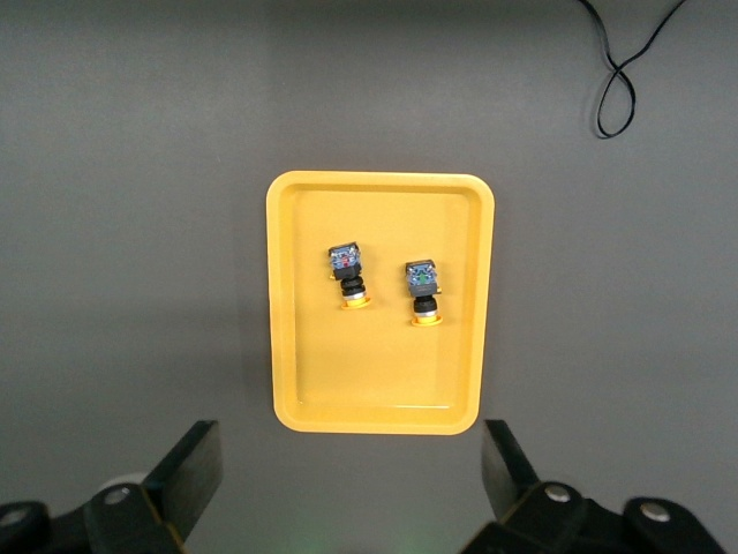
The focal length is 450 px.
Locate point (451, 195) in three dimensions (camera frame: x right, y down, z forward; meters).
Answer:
(0.096, -0.100, 0.539)

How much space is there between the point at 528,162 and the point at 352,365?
0.336 meters

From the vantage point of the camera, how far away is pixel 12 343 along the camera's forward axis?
0.596 meters

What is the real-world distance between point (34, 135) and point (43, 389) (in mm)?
338

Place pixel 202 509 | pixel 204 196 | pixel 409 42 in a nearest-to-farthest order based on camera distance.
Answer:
pixel 202 509 < pixel 409 42 < pixel 204 196

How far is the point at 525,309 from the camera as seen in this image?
56.9cm

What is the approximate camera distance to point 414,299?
0.568 metres

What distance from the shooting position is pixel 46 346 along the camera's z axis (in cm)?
59.6

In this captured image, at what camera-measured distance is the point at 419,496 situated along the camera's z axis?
63.5cm

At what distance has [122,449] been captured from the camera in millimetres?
628

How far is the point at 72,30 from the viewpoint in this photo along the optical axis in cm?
50.8

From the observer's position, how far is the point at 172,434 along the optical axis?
622 millimetres

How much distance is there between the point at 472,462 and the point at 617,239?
35.3 cm

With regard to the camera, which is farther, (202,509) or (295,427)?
(295,427)

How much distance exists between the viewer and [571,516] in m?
0.097

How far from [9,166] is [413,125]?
0.497m

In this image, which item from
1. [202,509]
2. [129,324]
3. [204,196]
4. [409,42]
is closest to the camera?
[202,509]

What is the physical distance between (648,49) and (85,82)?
65.0 centimetres

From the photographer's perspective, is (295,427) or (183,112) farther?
(295,427)

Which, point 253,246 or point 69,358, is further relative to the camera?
point 69,358

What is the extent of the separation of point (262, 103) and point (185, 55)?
102 mm

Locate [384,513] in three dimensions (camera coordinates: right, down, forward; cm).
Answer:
(1.8, 33.9, 64.3)

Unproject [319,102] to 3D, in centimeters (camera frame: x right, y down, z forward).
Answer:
(-6.1, -20.6, 51.9)
